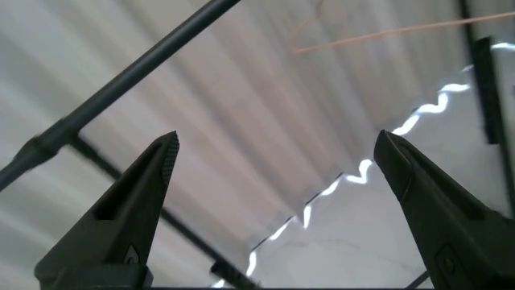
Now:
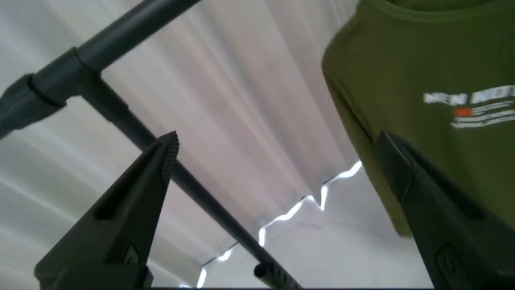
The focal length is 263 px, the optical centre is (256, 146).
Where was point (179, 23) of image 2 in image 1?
[155, 77]
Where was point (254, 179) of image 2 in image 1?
[239, 203]
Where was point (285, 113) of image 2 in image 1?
[258, 141]
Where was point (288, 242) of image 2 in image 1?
[277, 260]
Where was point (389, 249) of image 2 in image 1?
[365, 256]
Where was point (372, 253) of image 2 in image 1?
[350, 262]
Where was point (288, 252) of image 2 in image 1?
[277, 270]
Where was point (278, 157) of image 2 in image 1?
[258, 181]
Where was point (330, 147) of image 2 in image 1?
[305, 167]
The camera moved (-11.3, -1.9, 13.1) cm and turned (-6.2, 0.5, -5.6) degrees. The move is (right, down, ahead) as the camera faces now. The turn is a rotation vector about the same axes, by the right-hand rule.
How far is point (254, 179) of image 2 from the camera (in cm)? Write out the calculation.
Same point in image 1: (239, 203)
Lens distortion: small
Without the rotation = (239, 203) rotated by (6.2, -0.5, 5.6) degrees = (233, 172)
Shift in x = 233 - 254 = -21 px
Pixels from centre = 233 - 256 = -23 px
Depth = (focal length * move right - pixels from centre * move ahead) / shift = (263 * (-11.3) - (-23) * 13.1) / (-21) = (-2971.9 - (-301.3)) / (-21) = -2670.6 / (-21) = 127.2 cm
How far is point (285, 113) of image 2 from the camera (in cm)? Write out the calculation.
Same point in image 1: (258, 141)
Lens distortion: small
Without the rotation = (258, 141) rotated by (6.2, -0.5, 5.6) degrees = (258, 113)
Shift in x = 258 - 285 = -27 px
Pixels from centre = 258 - 256 = 2 px
Depth = (focal length * move right - pixels from centre * move ahead) / shift = (263 * (-11.3) - 2 * 13.1) / (-27) = (-2971.9 - 26.2) / (-27) = -2998.1 / (-27) = 111.0 cm
